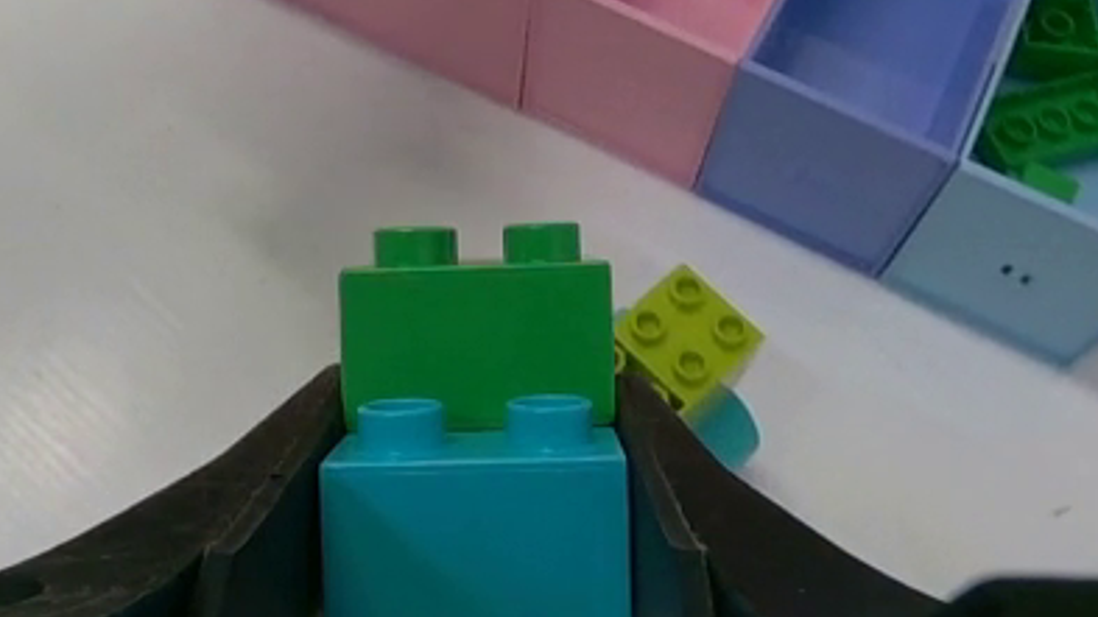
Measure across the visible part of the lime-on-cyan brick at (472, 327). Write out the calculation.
True size ≈ 3.1 cm
Edge pixels: (343, 331), (611, 323)
Size in pixels = sqrt((611 - 343)^2 + (331 - 323)^2) = 268 px
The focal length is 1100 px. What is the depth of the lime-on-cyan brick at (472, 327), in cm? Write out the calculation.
Depth = focal length * true size / size in pixels = 1100 * 3.1 / 268 = 12.7 cm
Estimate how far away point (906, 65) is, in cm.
45.1
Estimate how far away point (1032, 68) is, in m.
0.44
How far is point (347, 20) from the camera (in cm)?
44.1
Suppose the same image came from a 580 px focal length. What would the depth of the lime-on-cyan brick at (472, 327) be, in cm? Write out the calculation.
Depth = focal length * true size / size in pixels = 580 * 3.1 / 268 = 6.7 cm
